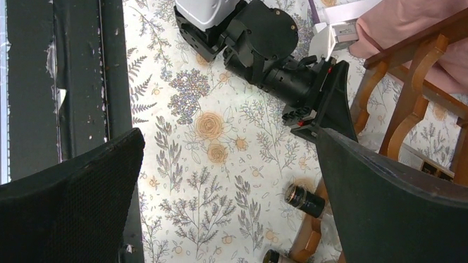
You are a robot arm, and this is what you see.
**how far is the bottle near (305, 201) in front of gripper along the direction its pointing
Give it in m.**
0.076

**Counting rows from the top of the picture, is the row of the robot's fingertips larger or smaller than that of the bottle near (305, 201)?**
smaller

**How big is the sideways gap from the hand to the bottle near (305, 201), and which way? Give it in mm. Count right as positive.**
+100

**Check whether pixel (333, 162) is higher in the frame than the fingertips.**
no

